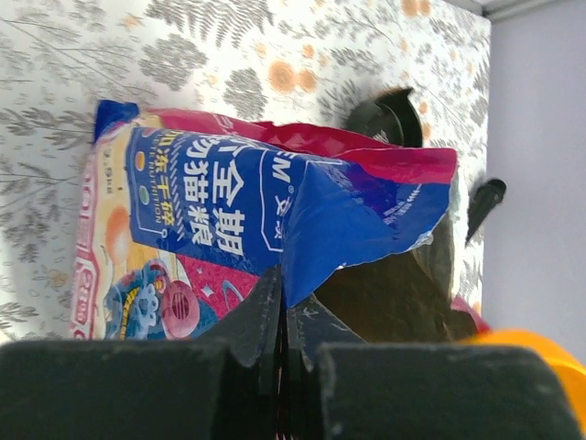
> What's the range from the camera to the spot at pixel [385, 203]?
It's roughly 0.144 meters from the lens.
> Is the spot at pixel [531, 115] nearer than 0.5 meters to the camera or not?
no
